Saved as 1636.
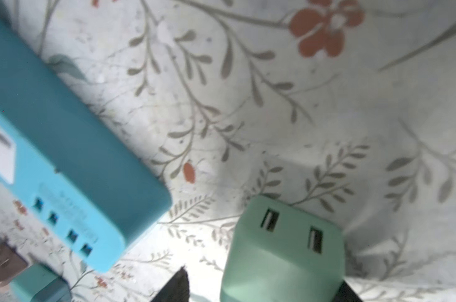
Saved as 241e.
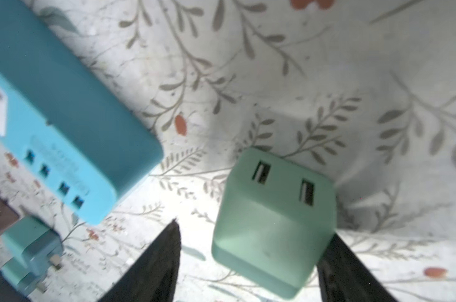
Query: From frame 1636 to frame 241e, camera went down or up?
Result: down
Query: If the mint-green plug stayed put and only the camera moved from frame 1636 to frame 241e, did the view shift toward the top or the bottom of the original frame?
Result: the bottom
